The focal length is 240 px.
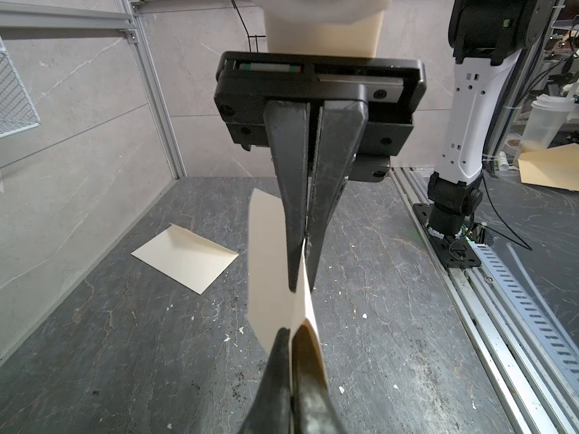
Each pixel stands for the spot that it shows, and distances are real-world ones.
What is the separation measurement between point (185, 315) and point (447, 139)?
0.536 meters

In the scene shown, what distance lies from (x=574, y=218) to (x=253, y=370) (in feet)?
2.515

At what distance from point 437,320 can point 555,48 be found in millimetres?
763

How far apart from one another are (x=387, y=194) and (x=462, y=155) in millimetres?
276

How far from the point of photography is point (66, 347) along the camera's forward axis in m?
0.397

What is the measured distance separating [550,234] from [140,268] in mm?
884

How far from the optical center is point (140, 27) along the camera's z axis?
2.101ft

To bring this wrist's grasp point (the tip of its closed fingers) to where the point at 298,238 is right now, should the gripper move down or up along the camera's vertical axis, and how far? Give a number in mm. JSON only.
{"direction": "up", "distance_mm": 38}

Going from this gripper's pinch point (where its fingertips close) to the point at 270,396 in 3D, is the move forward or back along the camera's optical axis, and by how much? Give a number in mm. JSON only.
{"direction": "back", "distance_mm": 29}

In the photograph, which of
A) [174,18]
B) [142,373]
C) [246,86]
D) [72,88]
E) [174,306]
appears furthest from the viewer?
[174,18]

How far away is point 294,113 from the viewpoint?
102mm

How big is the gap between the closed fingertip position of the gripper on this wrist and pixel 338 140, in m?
0.080

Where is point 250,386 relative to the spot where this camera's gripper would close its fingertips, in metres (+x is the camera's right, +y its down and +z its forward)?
(-0.053, 0.166, 0.243)

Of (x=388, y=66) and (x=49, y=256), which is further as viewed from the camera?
(x=49, y=256)

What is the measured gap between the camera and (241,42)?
0.646 meters

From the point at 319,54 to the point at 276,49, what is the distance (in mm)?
22

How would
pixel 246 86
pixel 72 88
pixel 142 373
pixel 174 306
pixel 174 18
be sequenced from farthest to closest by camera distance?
1. pixel 174 18
2. pixel 72 88
3. pixel 174 306
4. pixel 142 373
5. pixel 246 86

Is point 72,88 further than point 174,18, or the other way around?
point 174,18

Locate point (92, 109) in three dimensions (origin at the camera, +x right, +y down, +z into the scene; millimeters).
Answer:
(-448, -231, 548)

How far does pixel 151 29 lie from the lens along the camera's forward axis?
0.648 m

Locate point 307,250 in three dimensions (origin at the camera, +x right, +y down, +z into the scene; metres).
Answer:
(0.008, 0.013, 0.103)

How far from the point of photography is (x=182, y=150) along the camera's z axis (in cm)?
83.7

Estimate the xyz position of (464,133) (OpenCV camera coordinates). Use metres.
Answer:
(0.285, -0.127, 0.384)

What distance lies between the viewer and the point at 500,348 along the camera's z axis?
35.7 cm

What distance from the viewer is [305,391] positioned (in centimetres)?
6.7

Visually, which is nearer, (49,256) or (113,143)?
(49,256)

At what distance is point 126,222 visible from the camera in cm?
64.8
